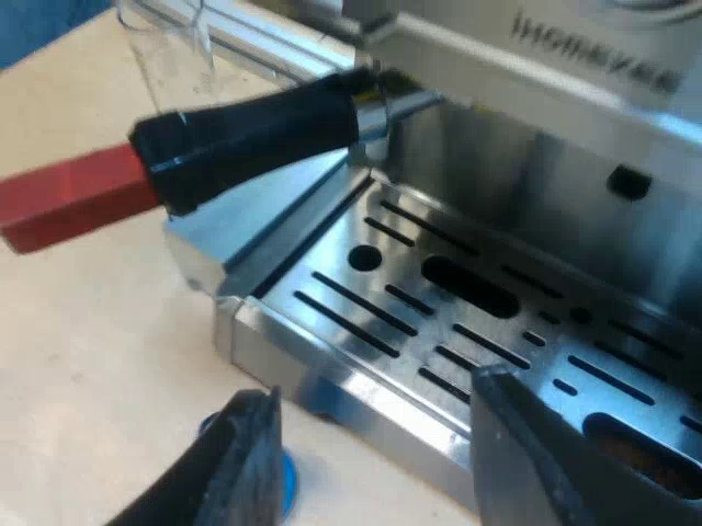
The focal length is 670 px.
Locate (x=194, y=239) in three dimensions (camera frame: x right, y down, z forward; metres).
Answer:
(-0.095, -0.021, 0.385)

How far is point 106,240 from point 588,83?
14.79 inches

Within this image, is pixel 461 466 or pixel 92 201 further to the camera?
pixel 461 466

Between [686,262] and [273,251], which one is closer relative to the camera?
[686,262]

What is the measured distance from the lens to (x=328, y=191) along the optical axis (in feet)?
1.320

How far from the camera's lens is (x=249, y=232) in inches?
15.22

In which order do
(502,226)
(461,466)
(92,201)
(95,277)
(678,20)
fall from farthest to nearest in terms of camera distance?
(95,277)
(502,226)
(461,466)
(92,201)
(678,20)

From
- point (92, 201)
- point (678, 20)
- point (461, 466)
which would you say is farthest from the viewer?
point (461, 466)

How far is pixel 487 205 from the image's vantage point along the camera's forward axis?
36.5cm

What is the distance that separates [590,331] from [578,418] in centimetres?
4.9

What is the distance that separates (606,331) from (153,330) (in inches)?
10.23

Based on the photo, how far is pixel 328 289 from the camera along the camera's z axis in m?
0.353

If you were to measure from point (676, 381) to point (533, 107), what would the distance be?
0.671ft

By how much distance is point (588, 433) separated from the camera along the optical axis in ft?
1.013

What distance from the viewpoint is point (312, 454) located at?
360mm

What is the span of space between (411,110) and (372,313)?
5.21 inches

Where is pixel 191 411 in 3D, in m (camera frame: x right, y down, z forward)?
(-0.095, 0.076, 0.377)

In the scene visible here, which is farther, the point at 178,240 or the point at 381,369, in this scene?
the point at 178,240

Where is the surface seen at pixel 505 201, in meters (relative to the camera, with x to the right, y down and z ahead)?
(0.076, -0.040, 0.355)

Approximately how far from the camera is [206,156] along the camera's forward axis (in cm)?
21.5

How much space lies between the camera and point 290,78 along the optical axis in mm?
534

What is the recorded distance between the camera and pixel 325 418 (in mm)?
371

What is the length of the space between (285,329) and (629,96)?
22.5 centimetres
